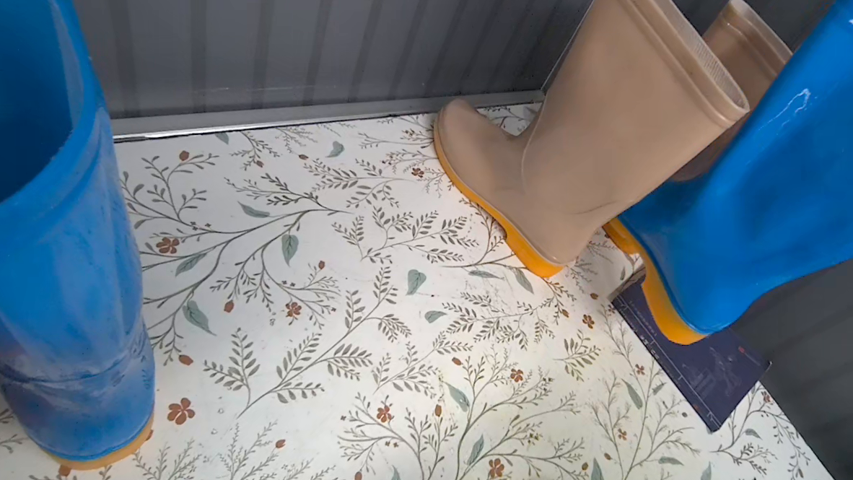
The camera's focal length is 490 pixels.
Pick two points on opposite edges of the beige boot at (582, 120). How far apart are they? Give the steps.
Actual span: about 26.9 cm
Edges: (483, 208), (691, 26)
Span in the image = sqrt((691 - 483)^2 + (208 - 26)^2) = 276 px
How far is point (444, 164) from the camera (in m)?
0.583
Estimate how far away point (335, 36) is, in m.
0.516
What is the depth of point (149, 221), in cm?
39.3
